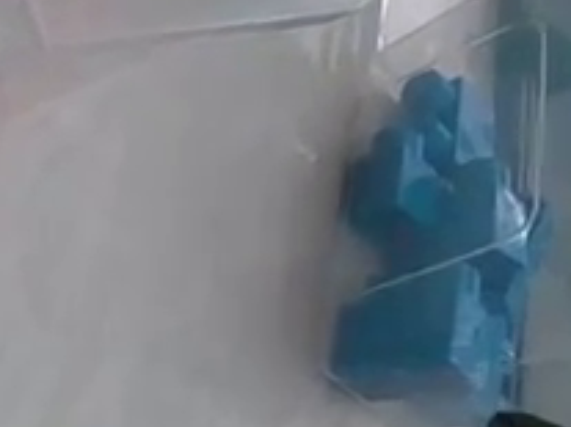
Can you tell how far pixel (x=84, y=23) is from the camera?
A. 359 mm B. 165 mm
B. 165 mm
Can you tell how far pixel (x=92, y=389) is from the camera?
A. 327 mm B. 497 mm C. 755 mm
A. 327 mm
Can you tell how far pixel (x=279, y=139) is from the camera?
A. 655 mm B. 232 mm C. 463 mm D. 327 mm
C. 463 mm
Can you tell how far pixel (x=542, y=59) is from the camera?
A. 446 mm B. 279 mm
A. 446 mm
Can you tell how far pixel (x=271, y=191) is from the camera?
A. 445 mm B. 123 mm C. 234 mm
A. 445 mm
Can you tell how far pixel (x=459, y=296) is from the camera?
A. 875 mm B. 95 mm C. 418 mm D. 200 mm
C. 418 mm
